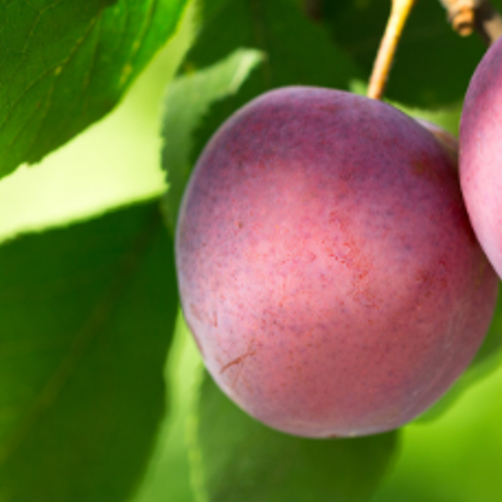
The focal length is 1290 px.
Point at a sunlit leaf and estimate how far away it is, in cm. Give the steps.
Location: (277, 472)
Endpoints: (191, 457), (375, 487)
Size in pixels = sqrt((375 - 191)**2 + (487 - 457)**2) = 186 px
True size ~ 2.9 cm
Distance = focal length * true size / size in pixels = 1290 * 2.9 / 186 = 20.1 cm
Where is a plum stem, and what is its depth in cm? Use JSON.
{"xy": [393, 27], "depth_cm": 16.8}
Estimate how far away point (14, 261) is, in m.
0.207
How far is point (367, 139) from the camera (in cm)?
15.5
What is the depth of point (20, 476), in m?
0.197
